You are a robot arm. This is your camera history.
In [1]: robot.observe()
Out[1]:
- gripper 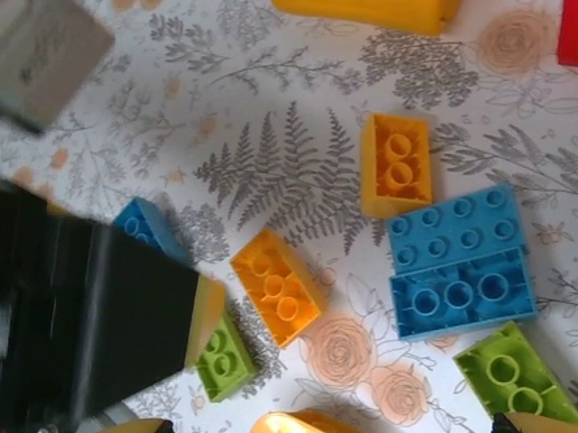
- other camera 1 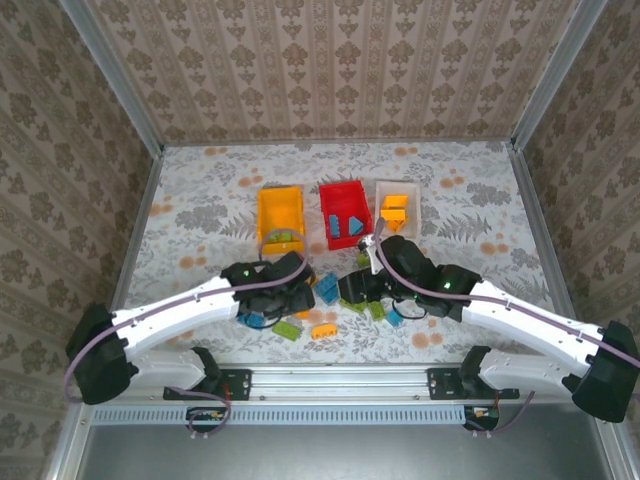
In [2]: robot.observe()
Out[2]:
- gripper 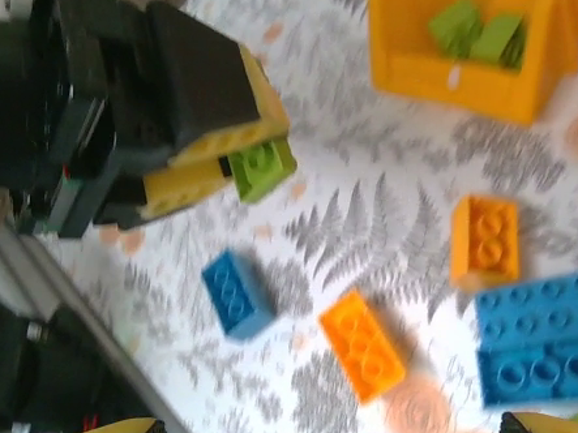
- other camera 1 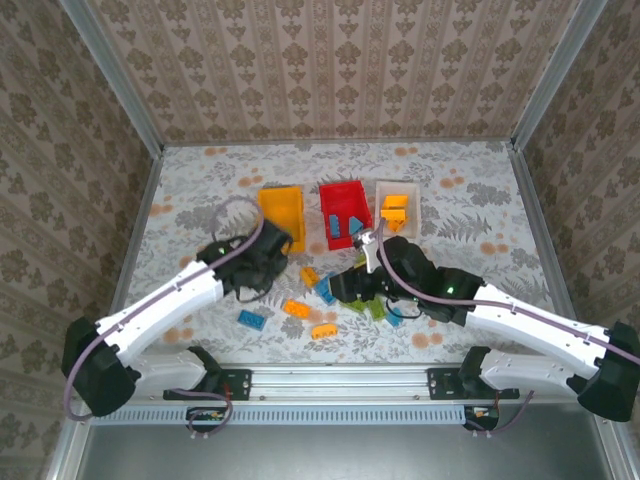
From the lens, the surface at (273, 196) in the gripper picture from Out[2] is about 41 centimeters away.
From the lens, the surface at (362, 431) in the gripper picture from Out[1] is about 26 centimeters away.
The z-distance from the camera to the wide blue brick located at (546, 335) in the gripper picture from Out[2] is 24 centimeters.
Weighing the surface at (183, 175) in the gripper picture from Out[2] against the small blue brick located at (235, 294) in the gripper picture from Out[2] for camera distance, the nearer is the surface at (183, 175) in the gripper picture from Out[2].
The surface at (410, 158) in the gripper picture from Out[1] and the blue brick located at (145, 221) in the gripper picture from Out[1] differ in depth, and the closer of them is the surface at (410, 158) in the gripper picture from Out[1].
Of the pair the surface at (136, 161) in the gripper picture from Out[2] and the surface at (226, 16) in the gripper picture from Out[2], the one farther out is the surface at (226, 16) in the gripper picture from Out[2].
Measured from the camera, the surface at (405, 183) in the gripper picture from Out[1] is 26 centimeters away.
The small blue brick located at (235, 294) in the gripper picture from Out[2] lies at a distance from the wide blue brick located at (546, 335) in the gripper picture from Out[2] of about 21 centimeters.
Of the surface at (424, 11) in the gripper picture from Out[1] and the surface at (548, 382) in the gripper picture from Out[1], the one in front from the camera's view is the surface at (548, 382) in the gripper picture from Out[1].
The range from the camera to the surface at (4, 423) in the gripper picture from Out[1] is 15 centimeters.
